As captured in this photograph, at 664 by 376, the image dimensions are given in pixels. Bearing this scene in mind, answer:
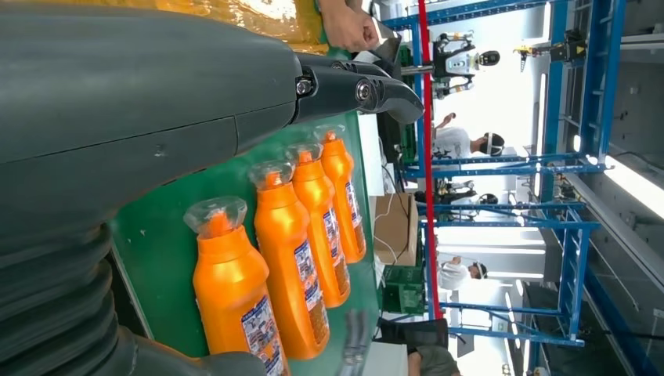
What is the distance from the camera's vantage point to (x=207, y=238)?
339mm

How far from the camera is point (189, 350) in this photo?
35.1 centimetres
